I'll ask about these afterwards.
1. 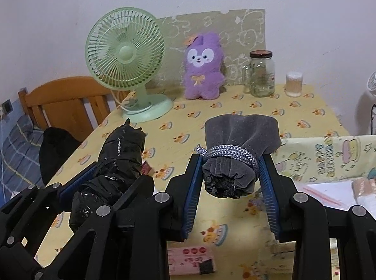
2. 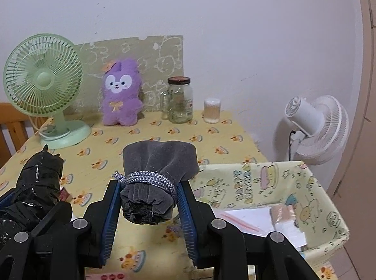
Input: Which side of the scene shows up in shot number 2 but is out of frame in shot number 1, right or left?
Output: right
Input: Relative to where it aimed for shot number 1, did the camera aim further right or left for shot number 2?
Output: right
